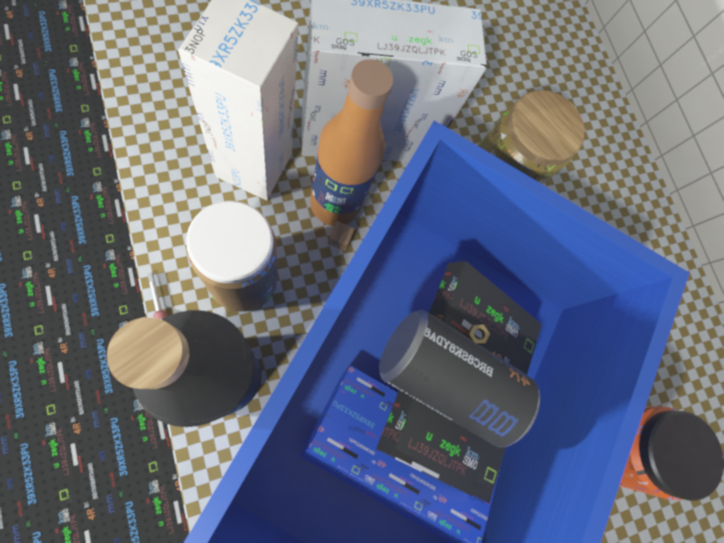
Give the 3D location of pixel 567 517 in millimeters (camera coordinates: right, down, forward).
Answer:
(160, 191, 369)

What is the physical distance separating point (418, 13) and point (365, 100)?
0.140m

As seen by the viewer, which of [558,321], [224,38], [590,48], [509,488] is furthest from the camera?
[590,48]

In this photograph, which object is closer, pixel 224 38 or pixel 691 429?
pixel 224 38

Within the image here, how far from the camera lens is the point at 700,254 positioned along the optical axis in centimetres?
67.7

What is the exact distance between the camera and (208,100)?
15.36 inches

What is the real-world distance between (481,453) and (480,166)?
0.843ft

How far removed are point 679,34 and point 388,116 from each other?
447 millimetres

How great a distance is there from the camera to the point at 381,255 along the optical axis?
548mm

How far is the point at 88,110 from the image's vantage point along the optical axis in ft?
4.299

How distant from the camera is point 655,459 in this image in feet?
1.272

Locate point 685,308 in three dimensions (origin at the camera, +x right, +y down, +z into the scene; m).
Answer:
(0.411, 0.047, 0.602)

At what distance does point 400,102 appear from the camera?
46.6 cm

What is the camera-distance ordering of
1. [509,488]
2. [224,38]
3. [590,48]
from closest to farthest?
1. [224,38]
2. [509,488]
3. [590,48]

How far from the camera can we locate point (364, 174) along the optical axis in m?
0.424

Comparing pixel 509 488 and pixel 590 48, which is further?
pixel 590 48

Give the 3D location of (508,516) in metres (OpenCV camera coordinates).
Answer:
(0.137, 0.229, 0.443)

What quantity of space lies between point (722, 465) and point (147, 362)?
1.494ft

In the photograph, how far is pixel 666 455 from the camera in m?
0.390

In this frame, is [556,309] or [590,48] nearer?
[556,309]

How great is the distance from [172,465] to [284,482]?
0.799 m

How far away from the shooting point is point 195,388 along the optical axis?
266 millimetres

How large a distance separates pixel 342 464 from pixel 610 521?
321mm
